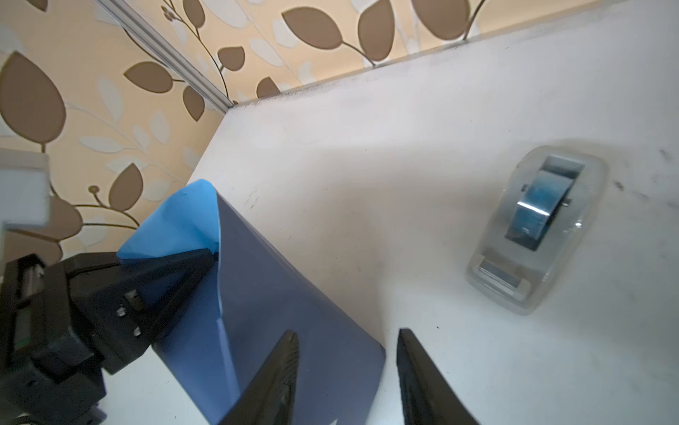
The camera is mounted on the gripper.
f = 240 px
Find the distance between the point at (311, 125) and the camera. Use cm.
46.0 cm
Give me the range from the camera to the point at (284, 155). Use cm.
46.0 cm
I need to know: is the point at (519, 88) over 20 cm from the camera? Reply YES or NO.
YES
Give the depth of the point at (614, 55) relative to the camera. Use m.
0.243 m
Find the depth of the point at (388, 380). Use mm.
216 mm
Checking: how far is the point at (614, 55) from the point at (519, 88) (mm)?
81 mm
